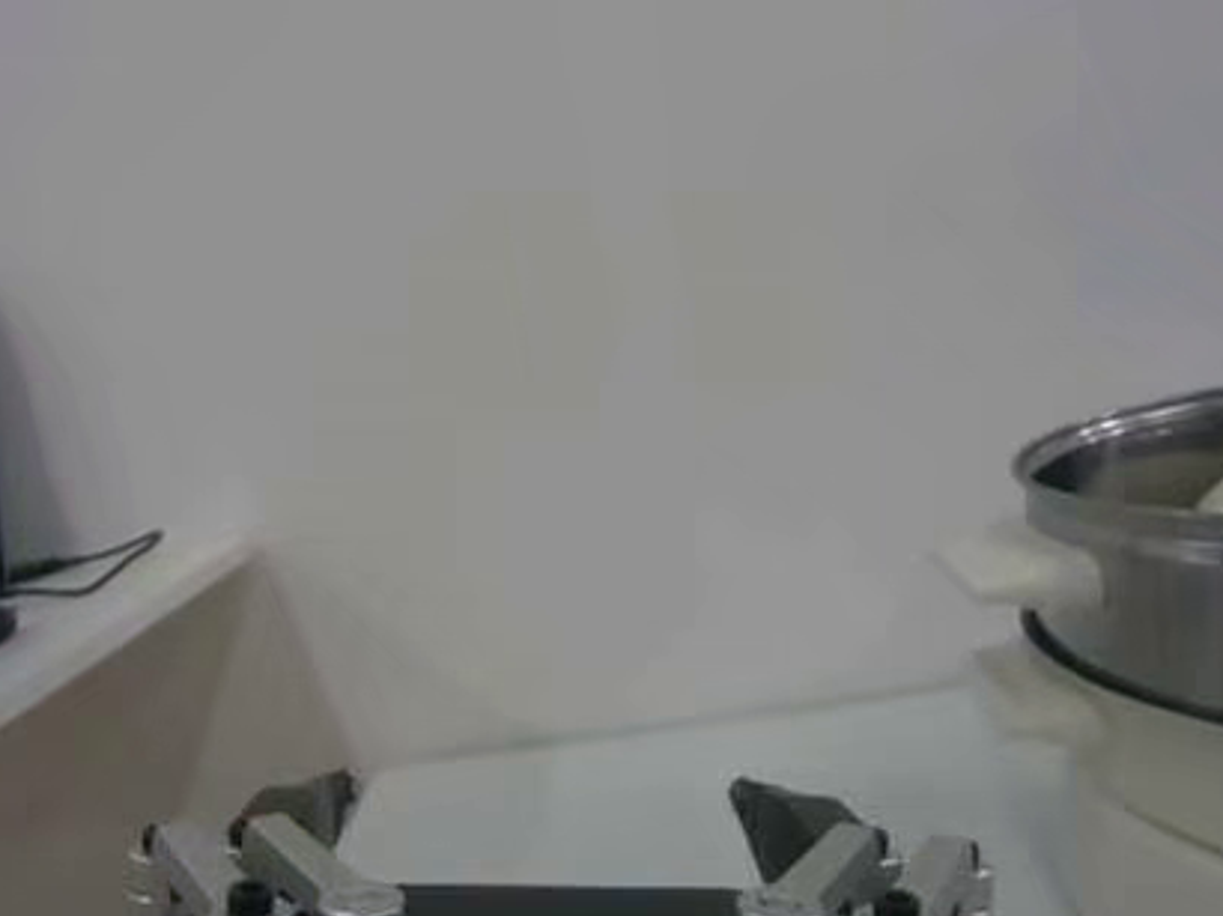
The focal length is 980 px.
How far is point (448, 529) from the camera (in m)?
0.76
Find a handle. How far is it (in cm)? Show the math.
Position in the image: (1012, 565)
Opposite edges: (938, 554), (1097, 573)
Span in pixels = √((1097 - 938)² + (573 - 554)²) = 160 px
Physical span ≈ 6.4 cm
Distance = focal length × physical span / span in pixels = 980 × 6.4 / 160 = 39.2 cm
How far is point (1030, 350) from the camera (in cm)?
66.8
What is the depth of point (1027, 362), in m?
0.67
